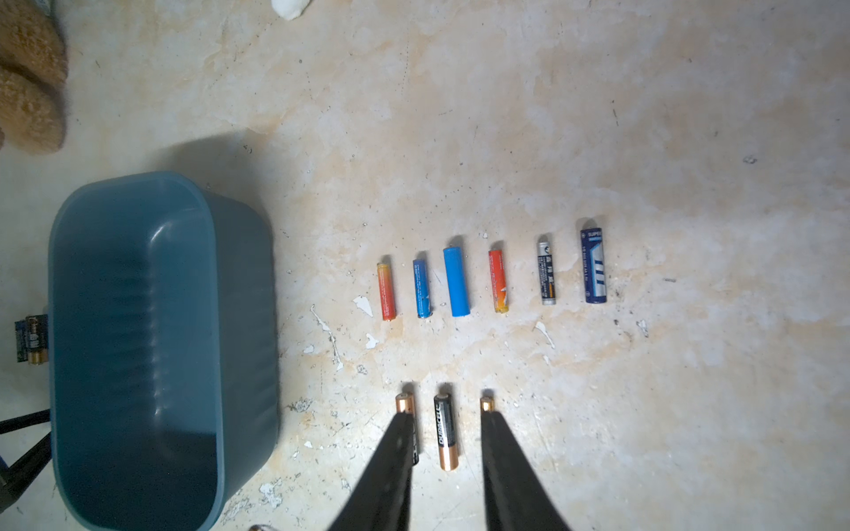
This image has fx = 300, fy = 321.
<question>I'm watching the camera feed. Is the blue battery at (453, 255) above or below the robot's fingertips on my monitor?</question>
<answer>above</answer>
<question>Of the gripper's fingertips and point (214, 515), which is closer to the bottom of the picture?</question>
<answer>point (214, 515)</answer>
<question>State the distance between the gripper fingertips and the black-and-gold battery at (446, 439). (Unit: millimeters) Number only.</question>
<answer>146</answer>
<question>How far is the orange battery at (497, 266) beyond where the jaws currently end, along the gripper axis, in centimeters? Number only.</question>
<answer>13.1</answer>
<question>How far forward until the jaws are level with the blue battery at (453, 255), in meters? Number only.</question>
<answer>0.137</answer>
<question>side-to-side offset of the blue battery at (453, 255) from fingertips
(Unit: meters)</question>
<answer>right by 0.013</answer>
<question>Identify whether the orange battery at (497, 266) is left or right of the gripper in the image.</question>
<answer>right</answer>
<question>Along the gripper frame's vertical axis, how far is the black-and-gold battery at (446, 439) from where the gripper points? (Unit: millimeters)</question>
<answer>down by 122</answer>
